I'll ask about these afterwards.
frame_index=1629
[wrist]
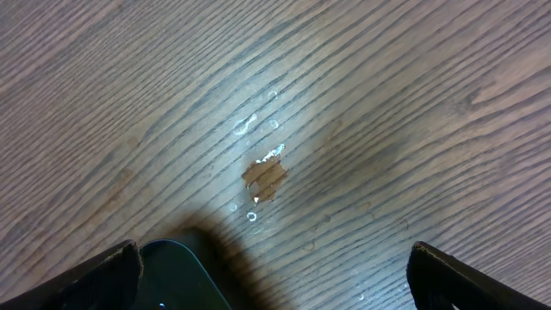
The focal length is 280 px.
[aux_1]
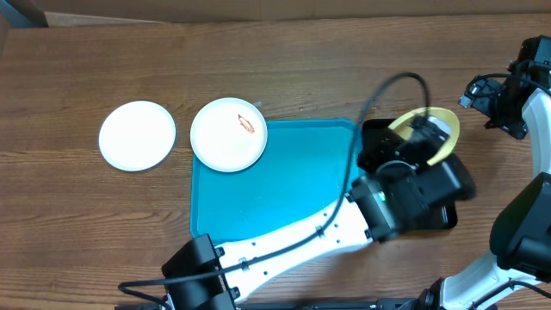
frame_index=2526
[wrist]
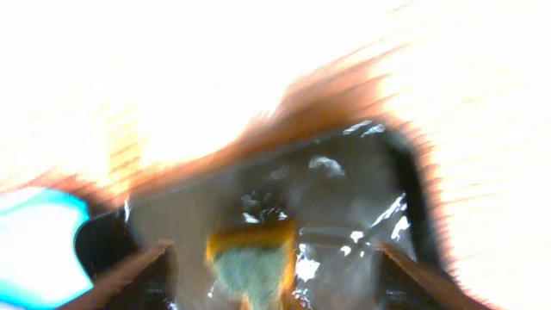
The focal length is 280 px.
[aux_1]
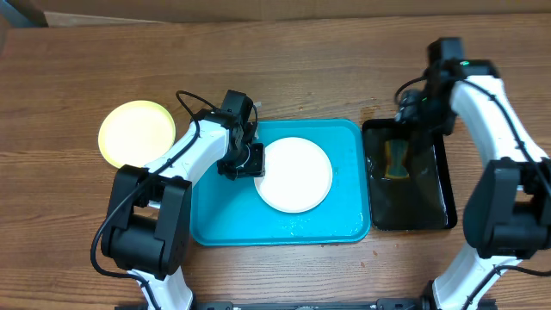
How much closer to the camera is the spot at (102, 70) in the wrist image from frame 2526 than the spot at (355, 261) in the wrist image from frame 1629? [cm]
4.2 cm
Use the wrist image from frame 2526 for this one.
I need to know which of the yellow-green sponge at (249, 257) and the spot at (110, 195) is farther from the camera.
the spot at (110, 195)
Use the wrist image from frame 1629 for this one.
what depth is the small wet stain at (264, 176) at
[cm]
21.3 cm
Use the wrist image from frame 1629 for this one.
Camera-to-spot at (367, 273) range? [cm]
21.1 cm
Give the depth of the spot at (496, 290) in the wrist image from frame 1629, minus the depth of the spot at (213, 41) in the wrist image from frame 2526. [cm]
-9.8 cm
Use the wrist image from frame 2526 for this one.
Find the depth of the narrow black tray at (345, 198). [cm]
17.2 cm
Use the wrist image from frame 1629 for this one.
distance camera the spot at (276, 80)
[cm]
20.7 cm
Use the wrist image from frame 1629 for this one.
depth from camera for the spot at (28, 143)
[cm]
23.2 cm
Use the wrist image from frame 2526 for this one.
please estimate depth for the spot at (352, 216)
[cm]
17.4 cm
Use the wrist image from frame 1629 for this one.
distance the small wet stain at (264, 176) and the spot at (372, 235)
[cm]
9.3 cm
